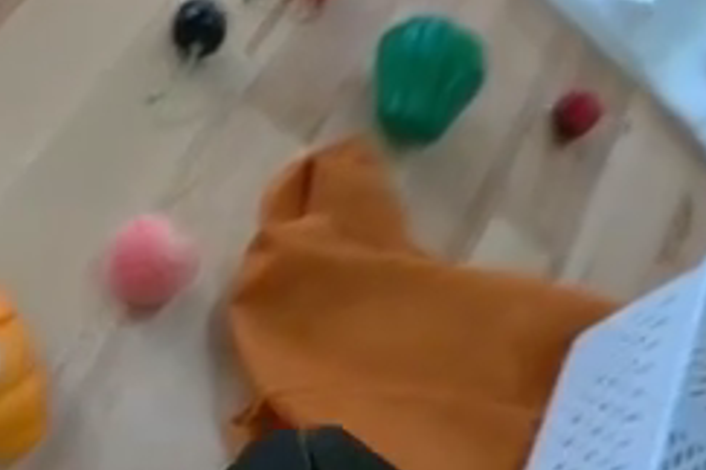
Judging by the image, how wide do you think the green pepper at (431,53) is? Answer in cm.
4.6 cm.
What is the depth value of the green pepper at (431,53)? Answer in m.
0.404 m.
